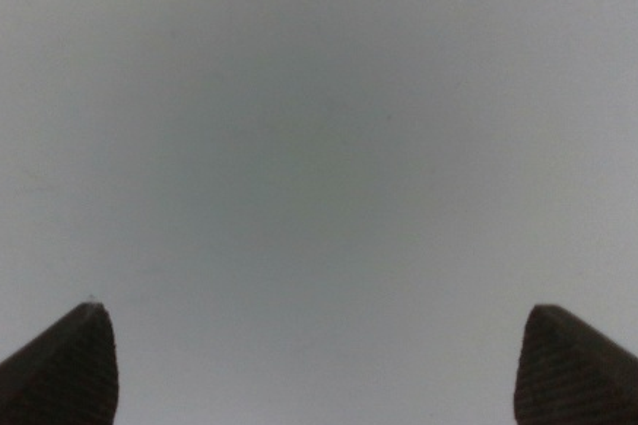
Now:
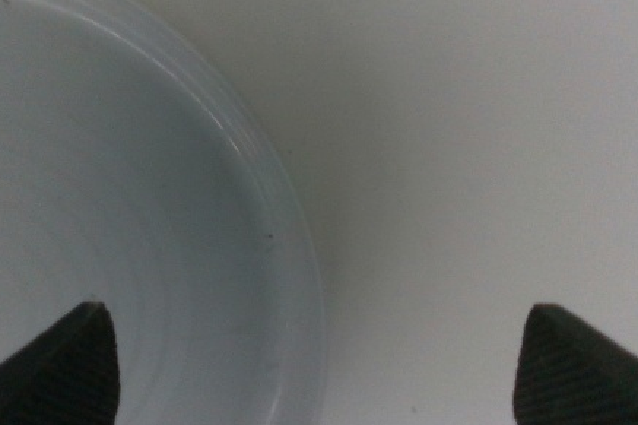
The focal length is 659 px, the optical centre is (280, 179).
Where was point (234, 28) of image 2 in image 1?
out of view
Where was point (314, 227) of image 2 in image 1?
out of view
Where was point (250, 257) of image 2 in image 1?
out of view
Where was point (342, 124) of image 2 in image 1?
out of view
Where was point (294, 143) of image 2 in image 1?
out of view
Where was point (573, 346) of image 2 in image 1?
on the gripper
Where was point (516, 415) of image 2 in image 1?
on the gripper
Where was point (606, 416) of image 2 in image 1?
on the gripper
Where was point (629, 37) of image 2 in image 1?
out of view
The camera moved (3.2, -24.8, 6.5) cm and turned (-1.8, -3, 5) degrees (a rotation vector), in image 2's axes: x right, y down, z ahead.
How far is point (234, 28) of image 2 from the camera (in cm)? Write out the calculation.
Same point in image 1: out of view, so can't triangulate
Depth ≈ 16.6 cm
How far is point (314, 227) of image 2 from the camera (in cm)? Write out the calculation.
Same point in image 1: out of view, so can't triangulate
Depth ≈ 17.7 cm
